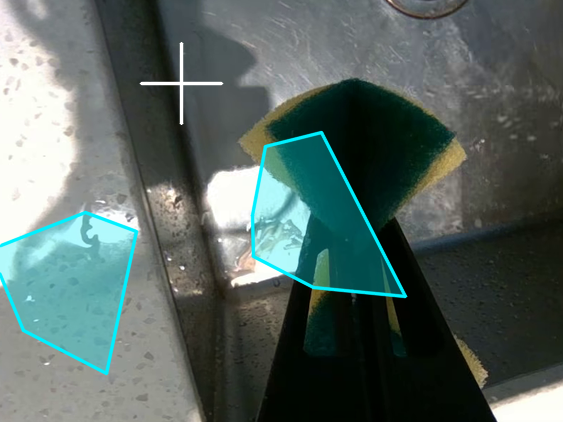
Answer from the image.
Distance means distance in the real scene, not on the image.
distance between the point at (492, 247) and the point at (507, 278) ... 0.064 metres
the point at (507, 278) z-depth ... 0.364 metres
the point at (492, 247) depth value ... 0.423 metres
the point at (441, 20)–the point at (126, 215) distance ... 0.366 metres
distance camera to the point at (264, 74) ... 0.403 metres
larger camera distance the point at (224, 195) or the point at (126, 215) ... The point at (224, 195)
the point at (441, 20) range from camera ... 0.426 metres
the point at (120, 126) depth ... 0.180 metres
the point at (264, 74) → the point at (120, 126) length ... 0.243 metres
